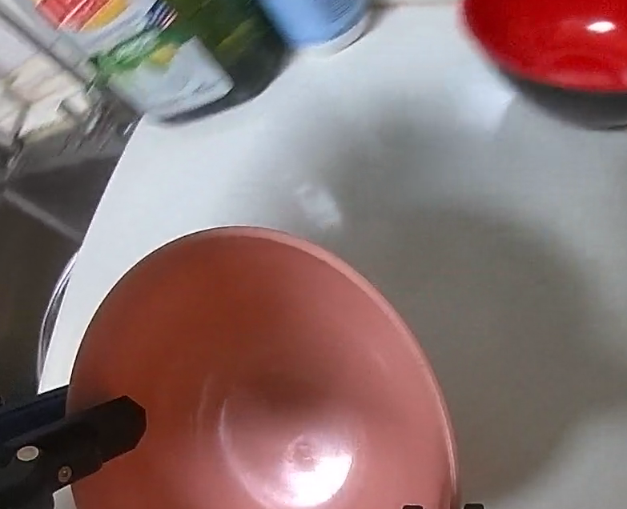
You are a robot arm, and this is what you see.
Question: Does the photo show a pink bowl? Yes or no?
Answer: Yes.

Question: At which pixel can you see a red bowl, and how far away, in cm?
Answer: 585,33, 23.0 centimeters

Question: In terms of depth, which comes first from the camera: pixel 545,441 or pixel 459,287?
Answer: Pixel 545,441.

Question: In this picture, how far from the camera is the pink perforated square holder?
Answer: I don't see the pink perforated square holder anywhere in the frame.

